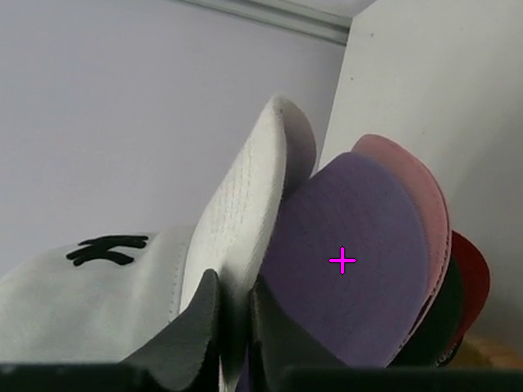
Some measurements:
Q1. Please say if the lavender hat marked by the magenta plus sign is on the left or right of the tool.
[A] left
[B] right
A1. B

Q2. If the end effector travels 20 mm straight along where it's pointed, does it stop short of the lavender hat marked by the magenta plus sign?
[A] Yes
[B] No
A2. B

